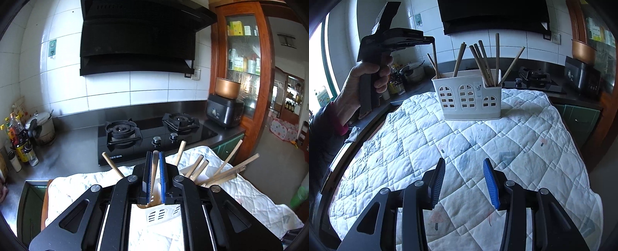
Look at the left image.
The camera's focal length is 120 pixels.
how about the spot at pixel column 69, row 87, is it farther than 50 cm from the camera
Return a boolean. True
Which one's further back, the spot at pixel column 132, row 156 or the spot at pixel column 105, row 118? The spot at pixel column 105, row 118
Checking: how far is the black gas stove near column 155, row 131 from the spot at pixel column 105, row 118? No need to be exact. 39 cm
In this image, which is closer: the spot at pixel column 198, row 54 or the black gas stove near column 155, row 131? The black gas stove near column 155, row 131
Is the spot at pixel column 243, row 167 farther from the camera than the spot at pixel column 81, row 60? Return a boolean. False
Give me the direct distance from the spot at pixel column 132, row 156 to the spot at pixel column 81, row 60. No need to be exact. 67 cm
